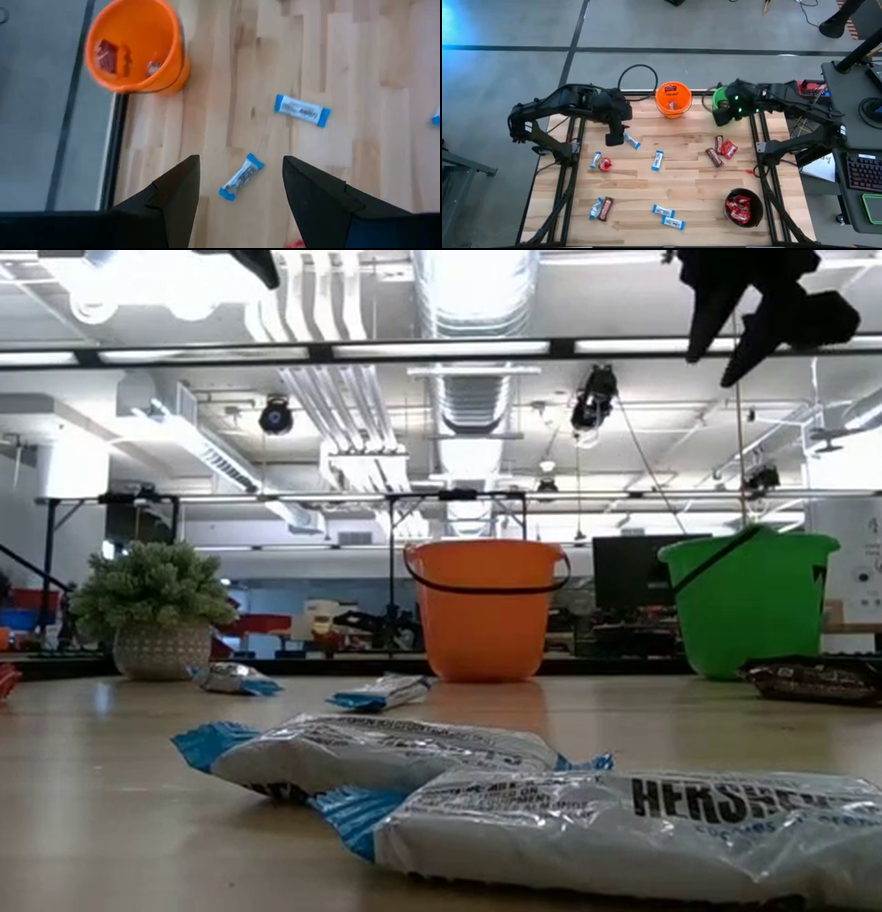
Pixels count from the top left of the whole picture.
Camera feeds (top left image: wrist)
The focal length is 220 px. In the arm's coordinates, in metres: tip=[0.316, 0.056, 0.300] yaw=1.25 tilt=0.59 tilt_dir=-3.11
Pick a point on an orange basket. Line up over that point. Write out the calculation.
Orange basket: at (134, 44)
Spot straight below the gripper: (267, 170)
Offset right in the image: about -0.245 m
Offset up in the image: about 0.244 m
Image right, in the arm's axes = (cos(yaw), sin(yaw)) = (cos(1.25), sin(1.25)) = (0.315, 0.949)
Image up, in the arm's axes = (-sin(yaw), cos(yaw)) = (-0.949, 0.315)
Move = offset right * image right + offset up * image up = -0.245 * (0.315, 0.949) + 0.244 * (-0.949, 0.315) = (-0.309, -0.156) m
Goal = tip + move = (0.316, 0.056) + (-0.309, -0.156) = (0.007, -0.100) m
Length of the move = sqrt((-0.309)^2 + (-0.156)^2) = 0.346 m
Lined up before moving (within 0.02 m)? 0.346 >= 0.02, so no
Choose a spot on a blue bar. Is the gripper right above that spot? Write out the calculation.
Blue bar: at (240, 177)
Spot straight below the gripper: (267, 170)
Offset right in the image: about -0.046 m
Offset up in the image: about -0.011 m
Image right, in the arm's axes = (cos(yaw), sin(yaw)) = (cos(1.25), sin(1.25)) = (0.315, 0.949)
Image up, in the arm's axes = (-sin(yaw), cos(yaw)) = (-0.949, 0.315)
Move = offset right * image right + offset up * image up = -0.046 * (0.315, 0.949) + (-0.011) * (-0.949, 0.315) = (-0.004, -0.047) m
Goal = tip + move = (0.316, 0.056) + (-0.004, -0.047) = (0.312, 0.009) m
Length of the move = sqrt((-0.004)^2 + (-0.047)^2) = 0.047 m
Lined up (within 0.02 m)? 0.047 >= 0.02, so no
